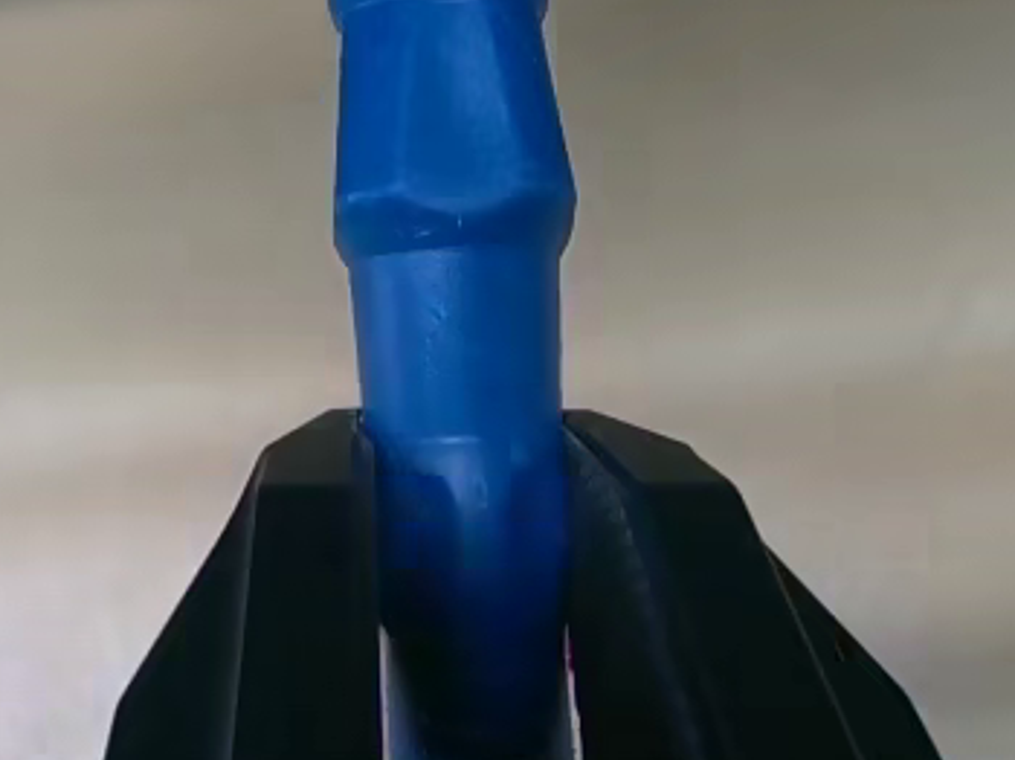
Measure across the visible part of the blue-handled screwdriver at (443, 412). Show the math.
True span ≈ 1.5 cm
Edge pixels: (364, 415), (559, 408)
Span in the image = sqrt((559 - 364)^2 + (415 - 408)^2) = 195 px
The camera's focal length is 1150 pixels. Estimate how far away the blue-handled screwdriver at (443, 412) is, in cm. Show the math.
Depth = focal length * true span / span in the image = 1150 * 1.5 / 195 = 8.8 cm
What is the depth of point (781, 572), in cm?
7.3
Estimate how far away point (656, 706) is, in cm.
6.8
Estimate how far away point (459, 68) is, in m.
0.092
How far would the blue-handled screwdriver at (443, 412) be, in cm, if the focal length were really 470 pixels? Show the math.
Depth = focal length * true span / span in the image = 470 * 1.5 / 195 = 3.6 cm
